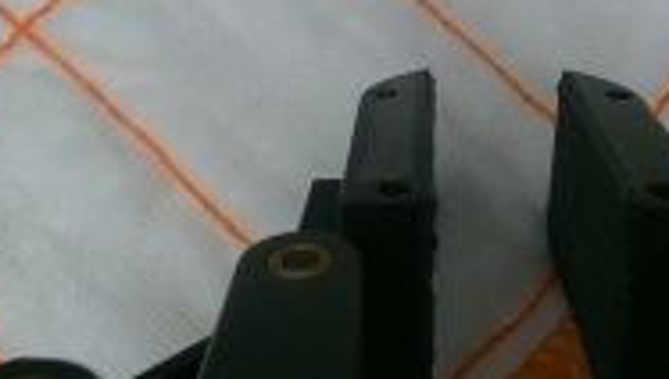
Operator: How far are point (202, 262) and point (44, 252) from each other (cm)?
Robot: 2.5 centimeters
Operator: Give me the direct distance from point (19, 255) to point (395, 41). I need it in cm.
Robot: 6.7 centimeters
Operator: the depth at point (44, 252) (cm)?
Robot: 12.5 centimeters
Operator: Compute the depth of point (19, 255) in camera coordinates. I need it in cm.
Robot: 12.5 centimeters
